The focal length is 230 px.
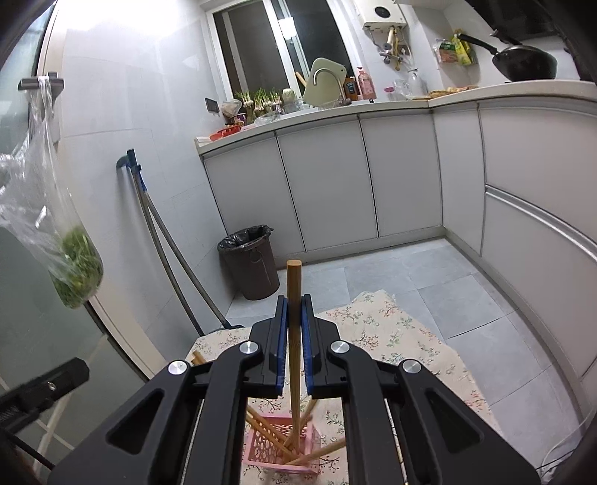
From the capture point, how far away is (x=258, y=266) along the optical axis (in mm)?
1044

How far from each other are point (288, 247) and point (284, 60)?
144.5 cm

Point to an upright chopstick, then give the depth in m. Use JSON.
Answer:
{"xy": [294, 317], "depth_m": 0.115}

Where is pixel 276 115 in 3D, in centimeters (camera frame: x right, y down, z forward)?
(-12.6, -90.7, 141.2)

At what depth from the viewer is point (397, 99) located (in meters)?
1.188

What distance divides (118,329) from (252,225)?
926 mm

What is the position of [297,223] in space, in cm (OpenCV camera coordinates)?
(1.4, -12.0, 119.3)

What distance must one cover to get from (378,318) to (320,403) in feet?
0.720

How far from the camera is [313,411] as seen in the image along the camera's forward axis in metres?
0.307

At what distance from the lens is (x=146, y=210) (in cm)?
53.6

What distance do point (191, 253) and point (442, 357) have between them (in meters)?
0.910

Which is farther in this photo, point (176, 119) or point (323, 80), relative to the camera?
point (323, 80)

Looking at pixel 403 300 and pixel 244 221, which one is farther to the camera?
pixel 244 221

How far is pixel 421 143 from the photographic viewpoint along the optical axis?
3.108 ft

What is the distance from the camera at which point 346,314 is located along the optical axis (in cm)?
48.4

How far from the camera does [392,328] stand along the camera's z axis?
419 millimetres

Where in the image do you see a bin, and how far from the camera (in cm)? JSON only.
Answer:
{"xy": [250, 265], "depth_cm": 102.8}

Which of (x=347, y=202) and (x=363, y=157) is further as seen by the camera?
(x=347, y=202)

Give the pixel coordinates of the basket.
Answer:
[269, 444]

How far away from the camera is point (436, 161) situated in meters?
0.974
